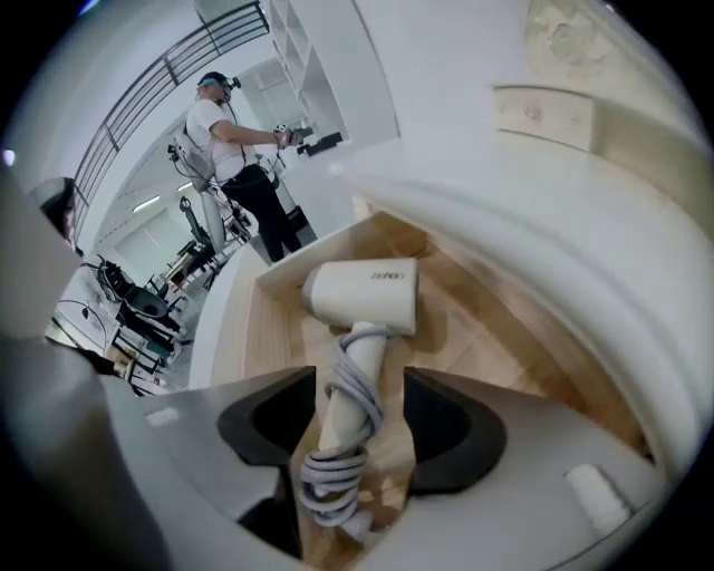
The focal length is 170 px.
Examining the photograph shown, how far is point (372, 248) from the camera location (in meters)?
0.213

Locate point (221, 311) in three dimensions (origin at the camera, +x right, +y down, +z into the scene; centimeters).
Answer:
(-13.4, 2.5, 13.7)

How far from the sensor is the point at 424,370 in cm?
8.3

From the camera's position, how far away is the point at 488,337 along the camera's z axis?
5.22 inches

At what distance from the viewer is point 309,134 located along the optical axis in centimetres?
145.5

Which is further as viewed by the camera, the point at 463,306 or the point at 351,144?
the point at 351,144

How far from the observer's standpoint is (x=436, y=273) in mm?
197

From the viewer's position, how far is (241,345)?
0.134 meters

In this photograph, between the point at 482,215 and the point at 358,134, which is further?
the point at 358,134

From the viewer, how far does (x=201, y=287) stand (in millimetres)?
2094

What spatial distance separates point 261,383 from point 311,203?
0.872 meters

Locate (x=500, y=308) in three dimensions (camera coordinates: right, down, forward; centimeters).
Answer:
(14.4, 2.3, 14.0)

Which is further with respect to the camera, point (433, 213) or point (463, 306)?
point (463, 306)

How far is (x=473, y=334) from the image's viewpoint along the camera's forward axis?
5.57 inches

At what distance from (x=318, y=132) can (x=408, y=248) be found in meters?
1.459

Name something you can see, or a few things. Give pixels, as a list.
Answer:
- hair dryer (363, 296)

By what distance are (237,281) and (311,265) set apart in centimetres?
9.5

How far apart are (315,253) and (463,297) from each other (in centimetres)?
18.1
